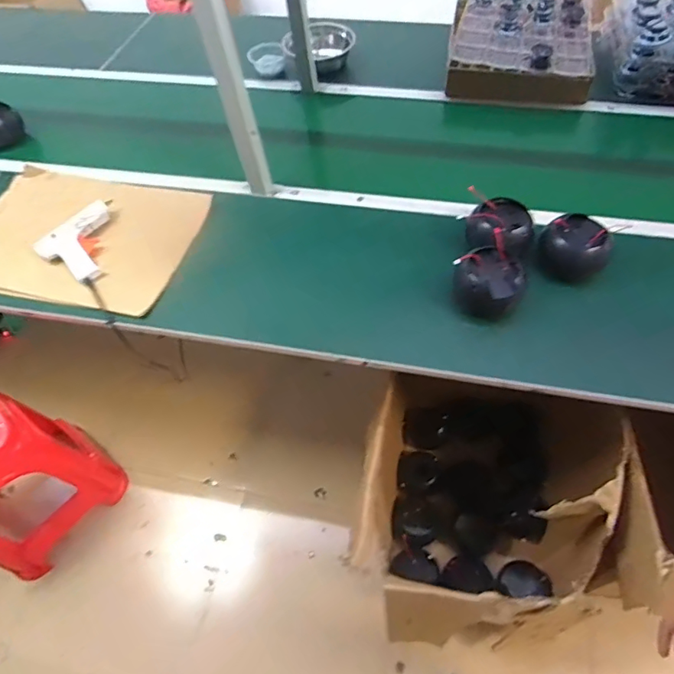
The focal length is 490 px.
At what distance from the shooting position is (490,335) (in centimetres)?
107.4

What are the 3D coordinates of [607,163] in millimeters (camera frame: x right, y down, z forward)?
(770, -495, 1328)

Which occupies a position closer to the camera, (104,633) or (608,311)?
(608,311)

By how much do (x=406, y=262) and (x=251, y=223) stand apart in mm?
390

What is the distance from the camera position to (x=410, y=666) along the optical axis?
1247 millimetres

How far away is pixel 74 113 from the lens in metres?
1.403

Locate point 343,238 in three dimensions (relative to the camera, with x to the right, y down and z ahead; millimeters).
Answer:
(19, -238, 1165)

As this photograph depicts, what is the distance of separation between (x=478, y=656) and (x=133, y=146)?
168.0 centimetres

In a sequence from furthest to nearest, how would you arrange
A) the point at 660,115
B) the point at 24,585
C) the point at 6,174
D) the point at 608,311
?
the point at 24,585 > the point at 6,174 > the point at 660,115 > the point at 608,311

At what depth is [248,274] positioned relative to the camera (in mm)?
1262

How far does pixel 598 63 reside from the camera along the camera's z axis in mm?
1229

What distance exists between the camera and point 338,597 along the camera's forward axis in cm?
134.6

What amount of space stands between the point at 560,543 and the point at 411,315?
2.254 ft

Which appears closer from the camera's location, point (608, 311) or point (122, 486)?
point (608, 311)

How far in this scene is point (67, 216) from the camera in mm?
1130

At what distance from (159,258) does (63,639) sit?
108.5 centimetres

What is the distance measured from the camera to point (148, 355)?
1.706 m

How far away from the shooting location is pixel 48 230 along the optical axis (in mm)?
1123

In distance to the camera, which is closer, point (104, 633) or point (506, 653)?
point (506, 653)

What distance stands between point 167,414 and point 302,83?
1.167m

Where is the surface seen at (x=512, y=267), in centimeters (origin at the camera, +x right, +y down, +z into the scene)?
(32.7, -13.0, 88.3)

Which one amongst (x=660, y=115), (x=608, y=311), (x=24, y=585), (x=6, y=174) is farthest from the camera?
(x=24, y=585)

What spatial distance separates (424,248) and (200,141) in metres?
0.813
